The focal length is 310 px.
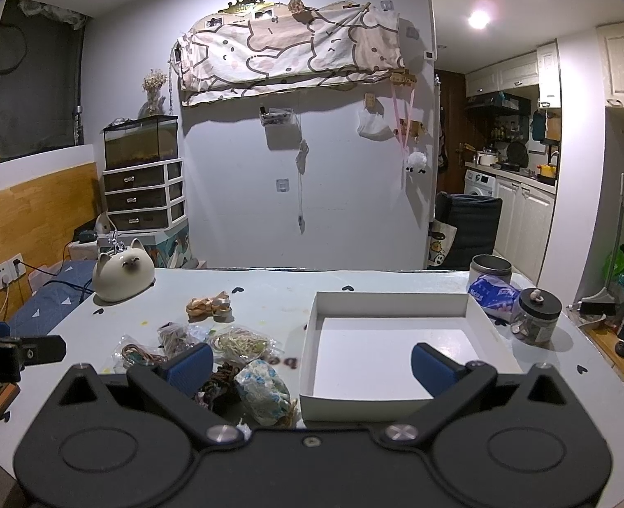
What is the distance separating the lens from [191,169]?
1.313 meters

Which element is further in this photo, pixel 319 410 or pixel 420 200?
pixel 420 200

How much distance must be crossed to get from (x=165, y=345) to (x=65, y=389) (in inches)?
17.19

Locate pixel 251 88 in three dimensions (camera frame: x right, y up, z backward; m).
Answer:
(-0.253, 0.692, -1.129)

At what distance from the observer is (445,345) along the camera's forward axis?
0.487 meters

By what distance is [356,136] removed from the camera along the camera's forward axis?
1.220 meters

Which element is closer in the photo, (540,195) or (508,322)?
(508,322)

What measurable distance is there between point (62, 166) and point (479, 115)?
12.448 feet

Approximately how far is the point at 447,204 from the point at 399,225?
0.899 feet

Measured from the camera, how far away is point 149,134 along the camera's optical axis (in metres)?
1.072

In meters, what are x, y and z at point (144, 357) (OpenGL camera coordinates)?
(-0.282, -0.170, -0.440)

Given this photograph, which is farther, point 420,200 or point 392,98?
point 420,200

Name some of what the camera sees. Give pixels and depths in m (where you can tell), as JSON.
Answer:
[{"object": "blue tissue pack", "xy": [493, 297], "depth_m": 0.559}, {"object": "pouch", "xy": [263, 389], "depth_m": 0.340}, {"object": "glass jar", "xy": [537, 319]}, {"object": "tin", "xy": [490, 268], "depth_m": 0.680}]

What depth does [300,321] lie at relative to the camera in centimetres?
57.9

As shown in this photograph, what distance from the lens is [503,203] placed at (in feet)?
7.455

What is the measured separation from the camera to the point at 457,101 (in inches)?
113.47

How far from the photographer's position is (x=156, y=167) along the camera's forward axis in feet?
3.609

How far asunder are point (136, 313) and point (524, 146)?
328.5 cm
